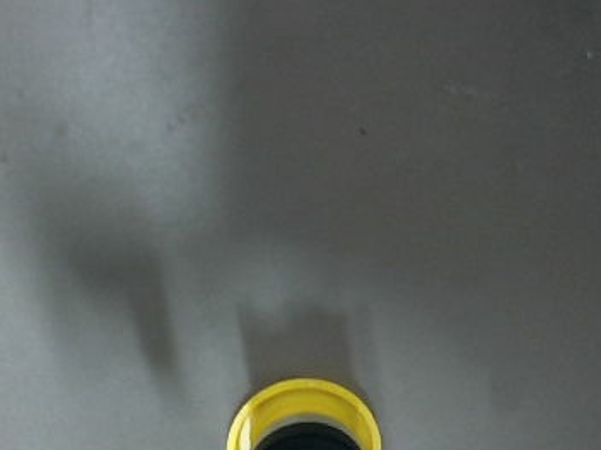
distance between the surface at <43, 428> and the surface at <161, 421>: 3 cm
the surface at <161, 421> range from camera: 21 cm
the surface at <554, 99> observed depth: 19 cm
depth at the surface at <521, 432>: 21 cm
